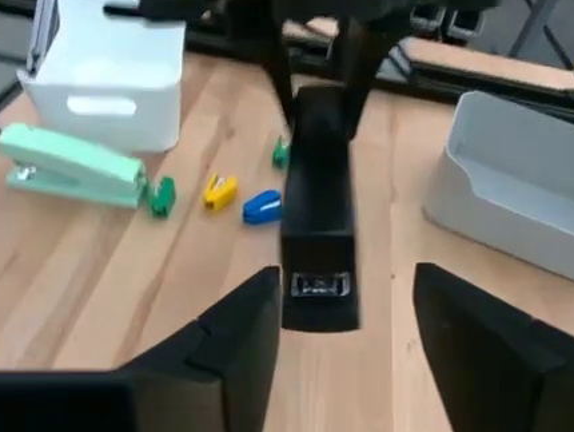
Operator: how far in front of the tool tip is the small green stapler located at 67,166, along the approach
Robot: Around 255 mm forward.
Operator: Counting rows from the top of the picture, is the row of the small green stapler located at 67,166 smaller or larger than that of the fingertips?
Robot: The row number is smaller for the small green stapler located at 67,166.
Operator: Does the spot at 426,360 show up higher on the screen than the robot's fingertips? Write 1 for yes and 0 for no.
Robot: 0.
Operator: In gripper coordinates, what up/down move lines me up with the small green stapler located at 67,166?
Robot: Go 39 mm down.
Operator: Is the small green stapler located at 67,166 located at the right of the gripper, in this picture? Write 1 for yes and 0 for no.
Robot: 0
